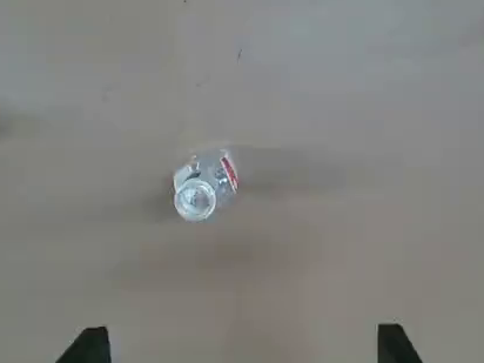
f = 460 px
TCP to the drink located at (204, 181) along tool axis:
31.1 cm
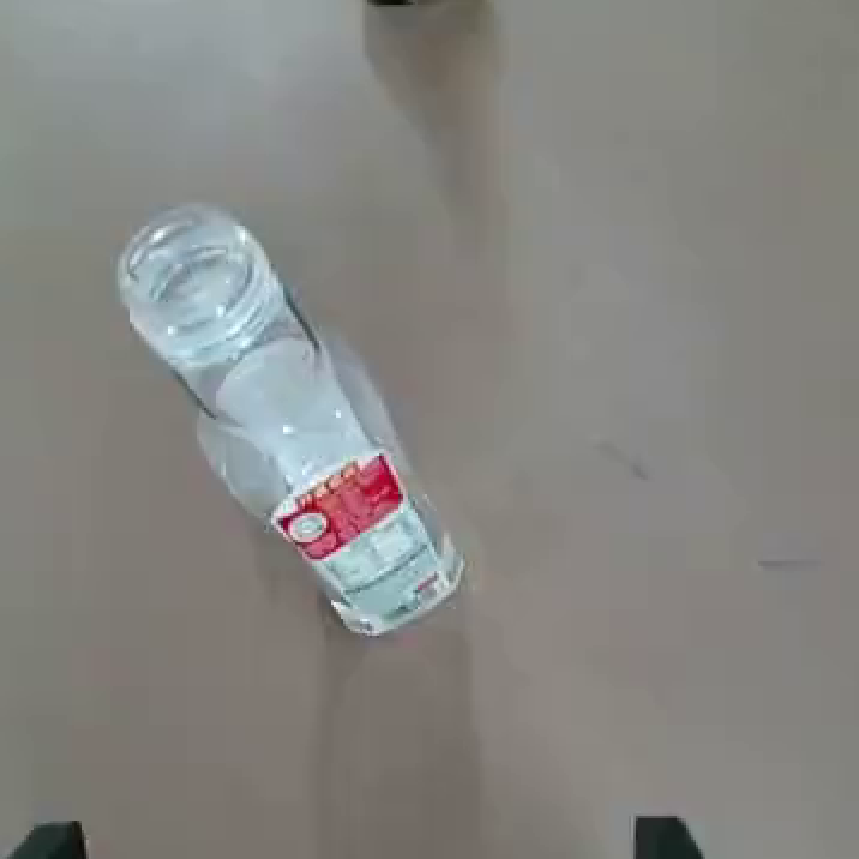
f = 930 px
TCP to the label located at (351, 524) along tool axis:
16.7 cm
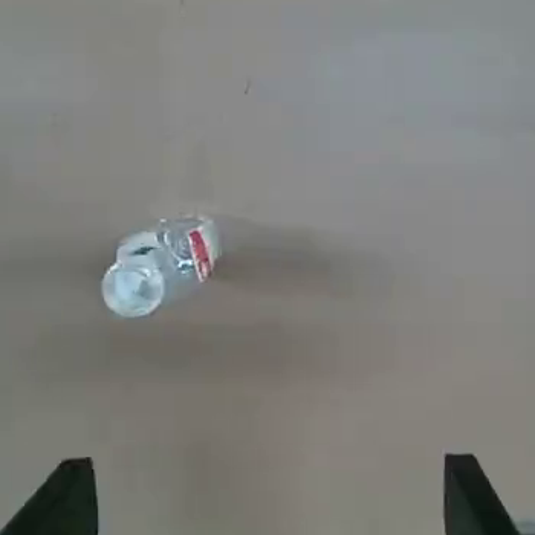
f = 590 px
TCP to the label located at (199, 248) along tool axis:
33.6 cm
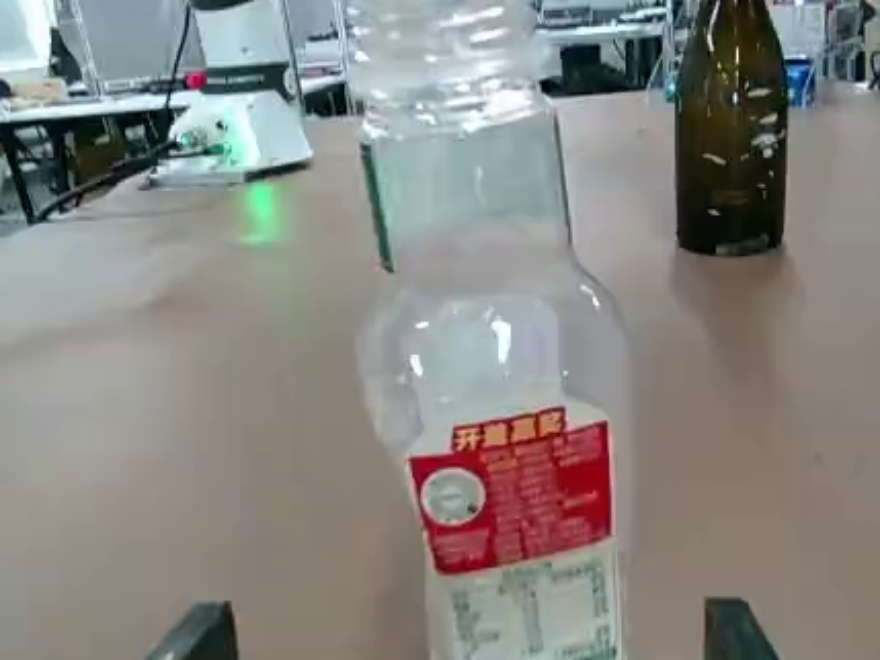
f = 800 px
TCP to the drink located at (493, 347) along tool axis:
0.5 cm
